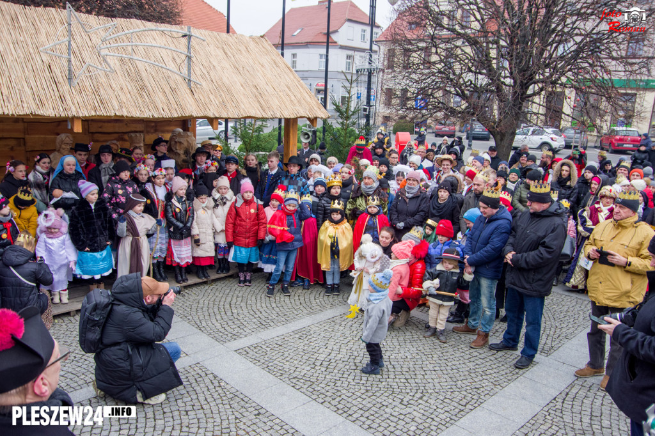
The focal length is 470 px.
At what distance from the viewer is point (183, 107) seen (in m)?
8.09

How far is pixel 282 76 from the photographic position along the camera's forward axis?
398 inches

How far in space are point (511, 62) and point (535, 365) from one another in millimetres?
10150

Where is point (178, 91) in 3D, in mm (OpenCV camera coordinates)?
(-2661, -2261, 8344)

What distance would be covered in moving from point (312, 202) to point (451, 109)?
26.1ft

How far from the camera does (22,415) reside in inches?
92.0

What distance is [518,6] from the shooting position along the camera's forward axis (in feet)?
42.7

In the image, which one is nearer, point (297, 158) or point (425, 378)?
point (425, 378)

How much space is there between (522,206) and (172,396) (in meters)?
6.86

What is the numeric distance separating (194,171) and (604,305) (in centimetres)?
728

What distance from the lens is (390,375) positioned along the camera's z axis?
534 cm

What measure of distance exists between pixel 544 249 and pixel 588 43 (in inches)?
403

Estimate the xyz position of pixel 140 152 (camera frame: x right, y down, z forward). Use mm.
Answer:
(-3458, -1212, 8617)

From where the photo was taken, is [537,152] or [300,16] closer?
[537,152]

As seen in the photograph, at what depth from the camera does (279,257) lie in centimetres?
766

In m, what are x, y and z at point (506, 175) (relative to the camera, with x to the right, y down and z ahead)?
(3.78, -0.90, 9.82)

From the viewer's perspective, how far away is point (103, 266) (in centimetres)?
679

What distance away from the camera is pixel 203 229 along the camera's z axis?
25.3 ft

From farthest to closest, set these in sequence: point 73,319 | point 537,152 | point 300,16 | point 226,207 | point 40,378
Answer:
point 300,16 → point 537,152 → point 226,207 → point 73,319 → point 40,378

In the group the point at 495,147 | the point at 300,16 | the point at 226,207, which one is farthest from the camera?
the point at 300,16

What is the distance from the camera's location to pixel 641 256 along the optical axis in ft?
16.6

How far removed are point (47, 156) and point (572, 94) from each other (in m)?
16.4

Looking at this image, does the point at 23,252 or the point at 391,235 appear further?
the point at 391,235
